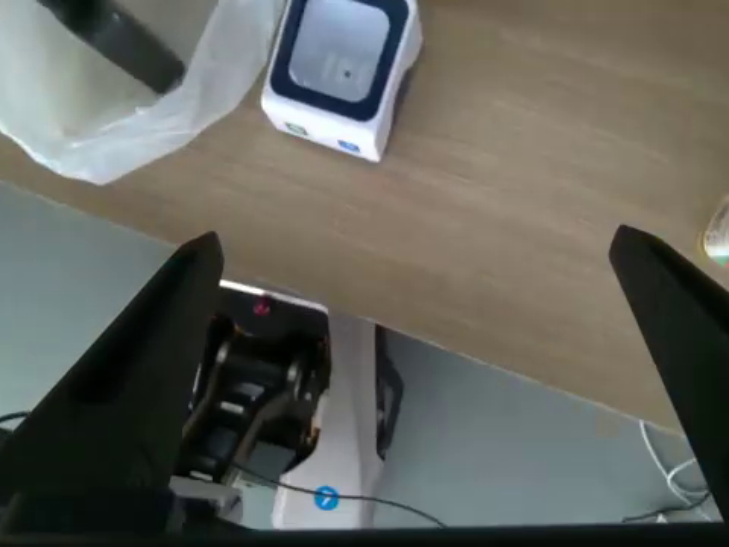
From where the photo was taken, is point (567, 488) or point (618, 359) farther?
point (567, 488)

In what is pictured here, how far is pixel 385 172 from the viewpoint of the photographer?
400mm

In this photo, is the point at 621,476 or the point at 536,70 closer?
the point at 536,70

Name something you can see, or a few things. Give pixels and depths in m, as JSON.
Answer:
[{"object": "scanner", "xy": [339, 73], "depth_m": 0.348}]

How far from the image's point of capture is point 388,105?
1.192 feet

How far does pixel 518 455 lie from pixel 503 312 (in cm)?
86.4

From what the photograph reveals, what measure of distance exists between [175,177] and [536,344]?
0.327 meters

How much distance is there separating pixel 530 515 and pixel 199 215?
105.1 cm

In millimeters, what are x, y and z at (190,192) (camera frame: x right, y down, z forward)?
(-146, -69, 421)

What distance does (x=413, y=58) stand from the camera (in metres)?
0.389

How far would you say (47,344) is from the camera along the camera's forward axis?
125.0 centimetres

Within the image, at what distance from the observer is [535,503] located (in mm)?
1113

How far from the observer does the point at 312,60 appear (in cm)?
34.9

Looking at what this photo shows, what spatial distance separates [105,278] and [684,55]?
1248mm

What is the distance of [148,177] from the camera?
0.426 m

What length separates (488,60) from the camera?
39.2cm

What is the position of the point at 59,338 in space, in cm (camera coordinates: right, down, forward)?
(-75.9, 16.1, 124.7)

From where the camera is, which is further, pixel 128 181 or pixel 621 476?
pixel 621 476
